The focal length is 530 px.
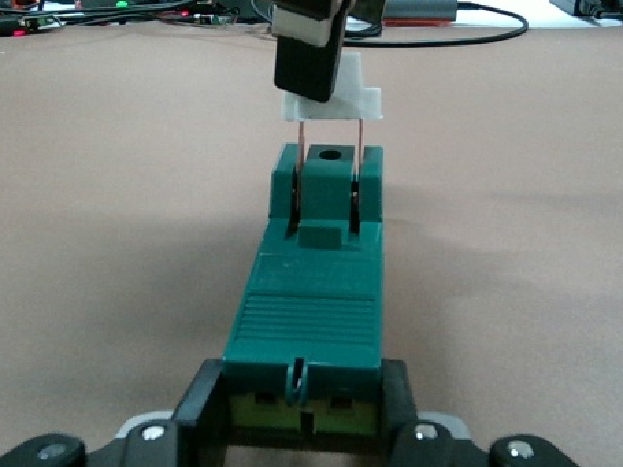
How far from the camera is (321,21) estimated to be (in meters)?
0.162

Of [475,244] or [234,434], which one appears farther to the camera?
[475,244]

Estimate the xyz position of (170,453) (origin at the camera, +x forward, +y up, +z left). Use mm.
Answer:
(112, -45, 29)

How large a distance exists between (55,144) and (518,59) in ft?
1.268

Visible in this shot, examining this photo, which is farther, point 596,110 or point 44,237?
point 596,110

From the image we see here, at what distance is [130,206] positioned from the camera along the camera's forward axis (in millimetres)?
278

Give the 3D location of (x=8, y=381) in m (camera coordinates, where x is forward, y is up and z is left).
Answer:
(0.184, -0.049, 0.101)

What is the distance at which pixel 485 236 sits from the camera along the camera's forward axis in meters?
0.239

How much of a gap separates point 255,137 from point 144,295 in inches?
6.15

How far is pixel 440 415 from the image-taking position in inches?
6.11

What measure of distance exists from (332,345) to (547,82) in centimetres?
35.5

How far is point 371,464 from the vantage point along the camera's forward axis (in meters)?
0.149

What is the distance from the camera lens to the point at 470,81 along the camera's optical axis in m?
0.421

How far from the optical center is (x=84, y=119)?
38.6 cm

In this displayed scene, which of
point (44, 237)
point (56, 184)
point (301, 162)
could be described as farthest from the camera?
point (56, 184)

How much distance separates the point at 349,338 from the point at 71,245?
0.159 metres

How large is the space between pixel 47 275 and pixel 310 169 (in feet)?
0.408

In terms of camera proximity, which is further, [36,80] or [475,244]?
[36,80]

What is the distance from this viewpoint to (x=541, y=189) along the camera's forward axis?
0.271 meters

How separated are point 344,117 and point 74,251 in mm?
137

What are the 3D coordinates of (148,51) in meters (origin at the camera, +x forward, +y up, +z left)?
(0.538, 0.184, 0.164)

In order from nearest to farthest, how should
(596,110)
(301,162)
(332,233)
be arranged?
1. (332,233)
2. (301,162)
3. (596,110)

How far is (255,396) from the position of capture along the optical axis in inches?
5.92
